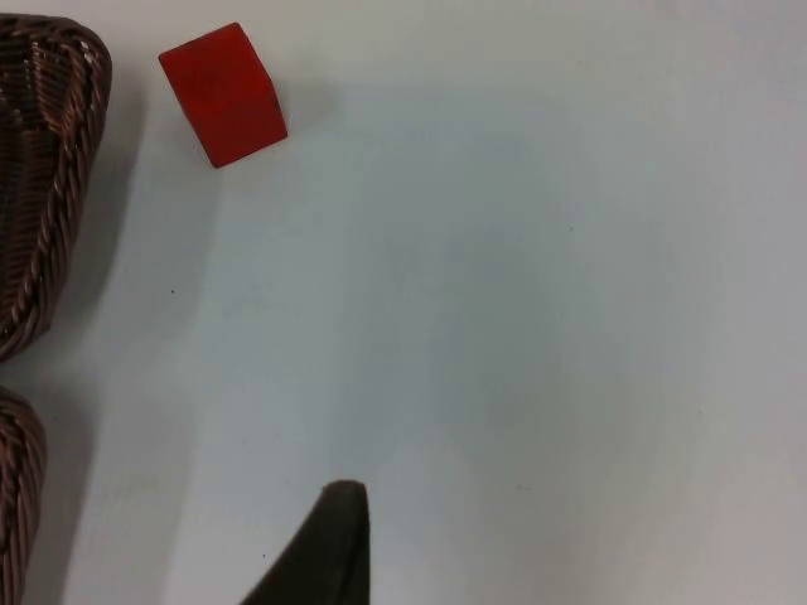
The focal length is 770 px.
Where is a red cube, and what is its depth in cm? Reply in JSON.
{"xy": [220, 81], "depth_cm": 41.8}
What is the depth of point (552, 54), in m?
0.48
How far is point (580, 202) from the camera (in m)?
0.45
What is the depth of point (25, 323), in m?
0.35
